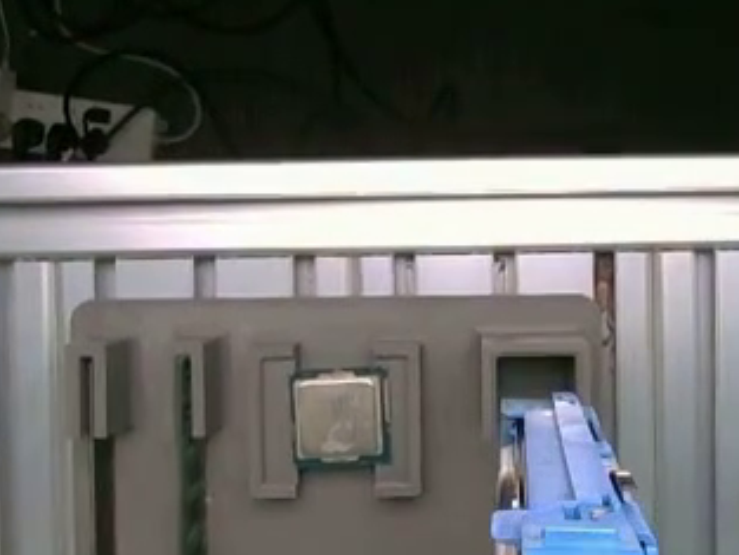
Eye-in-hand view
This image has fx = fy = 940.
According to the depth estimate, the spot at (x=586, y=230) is 36.7 cm from the camera.
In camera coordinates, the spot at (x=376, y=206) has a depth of 37.7 cm.
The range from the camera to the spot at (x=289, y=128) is 123.1 cm.
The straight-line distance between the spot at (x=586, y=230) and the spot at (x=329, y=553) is 16.4 cm.
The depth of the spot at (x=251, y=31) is 123.3 cm.
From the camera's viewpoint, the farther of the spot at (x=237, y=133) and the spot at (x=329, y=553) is the spot at (x=237, y=133).
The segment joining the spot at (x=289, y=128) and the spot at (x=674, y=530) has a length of 94.0 cm.
